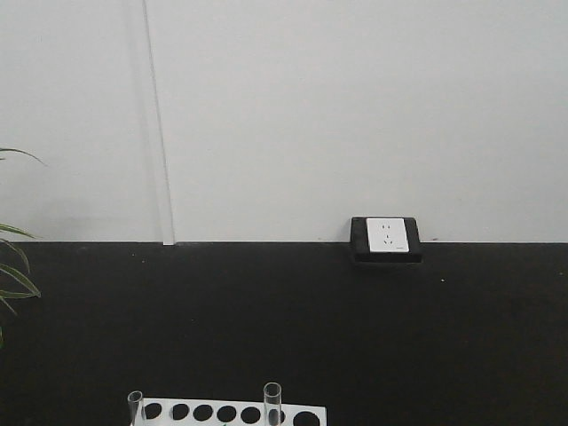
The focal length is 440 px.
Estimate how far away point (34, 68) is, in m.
0.89
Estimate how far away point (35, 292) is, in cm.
86.5
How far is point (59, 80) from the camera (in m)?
0.90
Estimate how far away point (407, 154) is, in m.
0.96
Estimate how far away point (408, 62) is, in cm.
88.6
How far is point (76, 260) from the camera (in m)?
0.99
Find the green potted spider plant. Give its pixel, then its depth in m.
(34, 293), 0.865 m
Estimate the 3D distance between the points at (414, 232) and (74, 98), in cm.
79.5
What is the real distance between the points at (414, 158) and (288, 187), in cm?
28.6
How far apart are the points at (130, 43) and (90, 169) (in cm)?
29.6
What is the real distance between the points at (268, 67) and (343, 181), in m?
0.29
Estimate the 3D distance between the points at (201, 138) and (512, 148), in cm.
67.9
